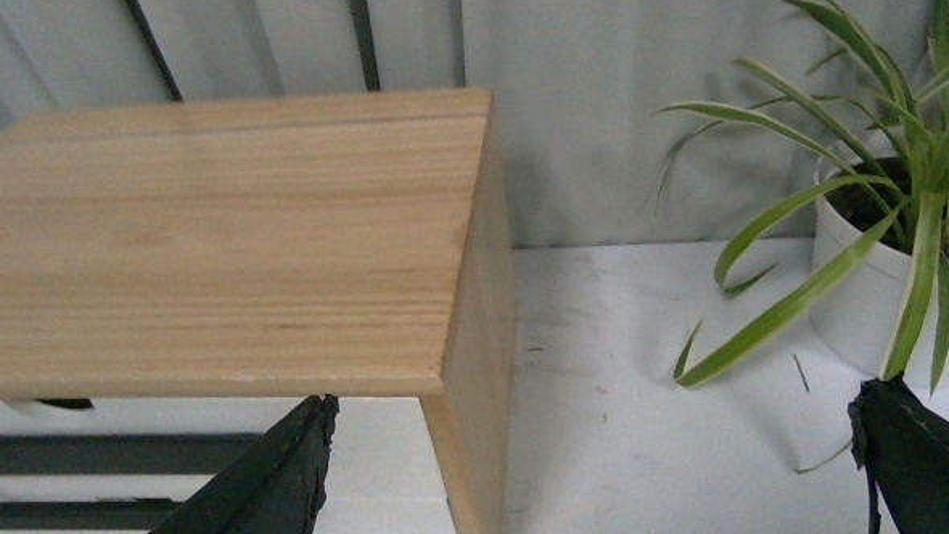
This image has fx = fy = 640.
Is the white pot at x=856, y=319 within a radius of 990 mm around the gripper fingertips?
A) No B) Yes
B)
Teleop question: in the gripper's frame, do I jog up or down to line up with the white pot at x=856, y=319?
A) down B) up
A)
